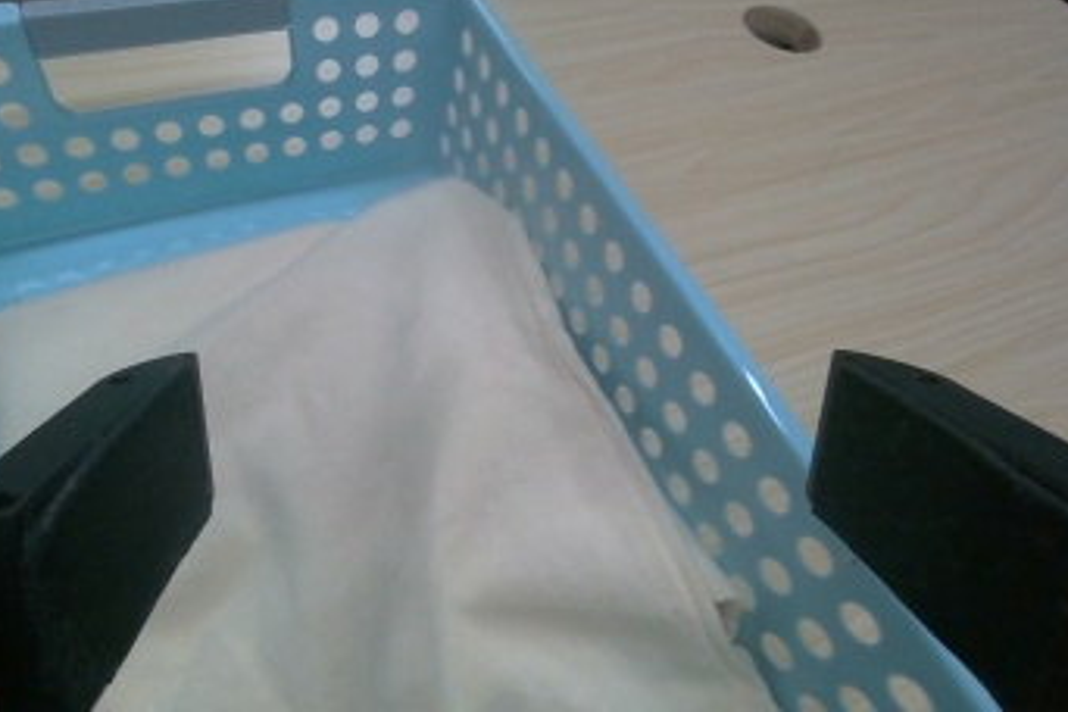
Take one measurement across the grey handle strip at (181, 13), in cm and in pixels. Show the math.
Actual size ≈ 7.8 cm
Endpoints: (27, 30), (285, 3)
Size in the image = √((285 − 27)² + (30 − 3)²) = 259 px
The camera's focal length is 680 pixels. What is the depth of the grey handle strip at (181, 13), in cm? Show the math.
Depth = focal length × actual size ÷ size in the image = 680 × 7.8 ÷ 259 = 20.5 cm
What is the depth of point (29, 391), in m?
0.194
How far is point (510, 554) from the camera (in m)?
0.184
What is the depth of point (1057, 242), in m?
0.332
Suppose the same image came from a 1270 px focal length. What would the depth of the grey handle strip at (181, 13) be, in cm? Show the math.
Depth = focal length × actual size ÷ size in the image = 1270 × 7.8 ÷ 259 = 38.2 cm
